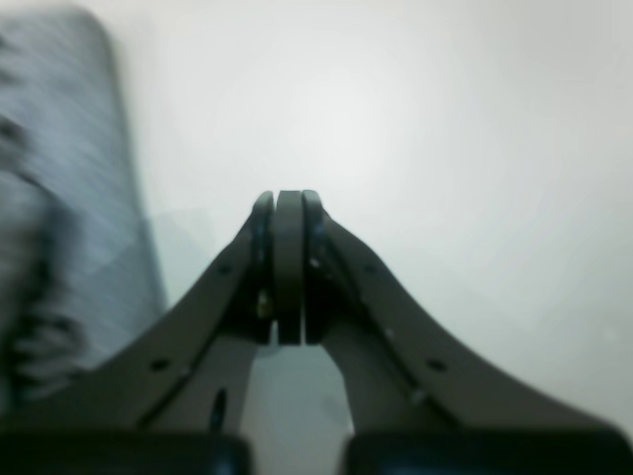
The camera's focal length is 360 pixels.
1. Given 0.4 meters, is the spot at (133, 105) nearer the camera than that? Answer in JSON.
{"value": true}
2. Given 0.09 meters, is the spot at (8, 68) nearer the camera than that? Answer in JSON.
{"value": false}
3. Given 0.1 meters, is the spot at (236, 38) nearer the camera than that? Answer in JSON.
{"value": false}
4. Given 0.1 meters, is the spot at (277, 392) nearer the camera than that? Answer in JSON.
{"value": false}
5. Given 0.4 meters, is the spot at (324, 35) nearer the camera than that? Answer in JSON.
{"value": true}
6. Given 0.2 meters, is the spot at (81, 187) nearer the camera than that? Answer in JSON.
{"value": true}
